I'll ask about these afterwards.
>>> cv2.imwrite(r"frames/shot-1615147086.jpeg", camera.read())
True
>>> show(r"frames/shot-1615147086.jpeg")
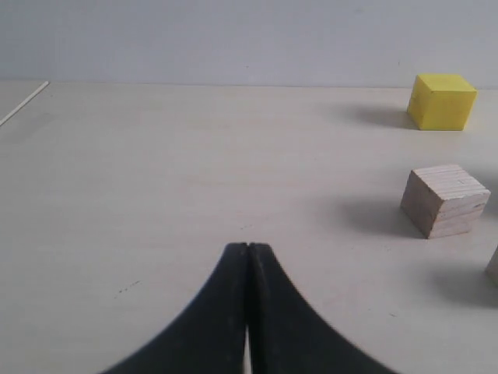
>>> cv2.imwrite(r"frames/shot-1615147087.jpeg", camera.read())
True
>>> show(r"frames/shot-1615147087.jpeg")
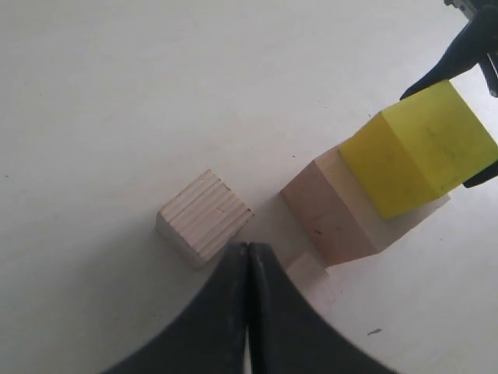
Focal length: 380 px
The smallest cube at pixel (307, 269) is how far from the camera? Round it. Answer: 11 in.
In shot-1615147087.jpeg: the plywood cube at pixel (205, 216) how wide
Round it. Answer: 2 in.
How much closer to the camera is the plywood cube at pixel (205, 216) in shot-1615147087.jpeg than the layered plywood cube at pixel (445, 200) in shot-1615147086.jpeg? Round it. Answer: 3 in.
